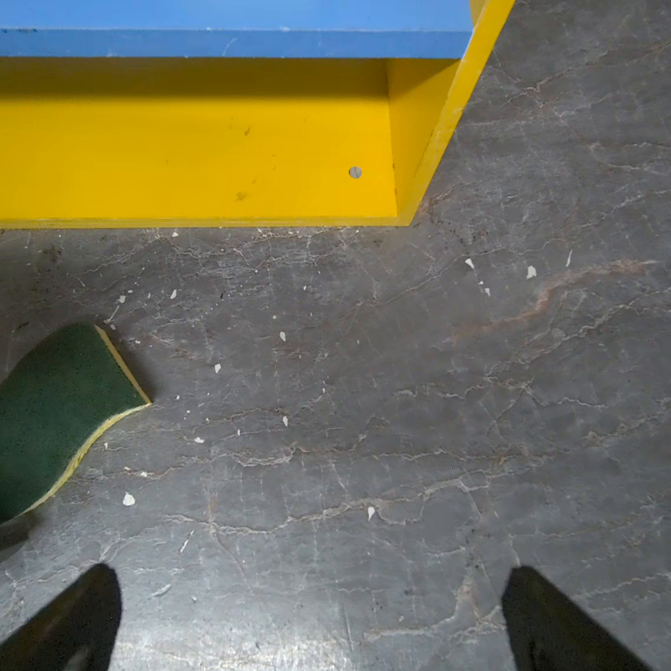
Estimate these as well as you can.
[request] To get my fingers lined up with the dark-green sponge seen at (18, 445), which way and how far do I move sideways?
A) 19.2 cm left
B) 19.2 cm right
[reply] A) 19.2 cm left
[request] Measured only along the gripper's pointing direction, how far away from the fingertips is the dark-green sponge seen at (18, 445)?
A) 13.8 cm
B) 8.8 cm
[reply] A) 13.8 cm
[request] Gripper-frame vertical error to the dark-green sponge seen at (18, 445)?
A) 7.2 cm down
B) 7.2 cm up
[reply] A) 7.2 cm down
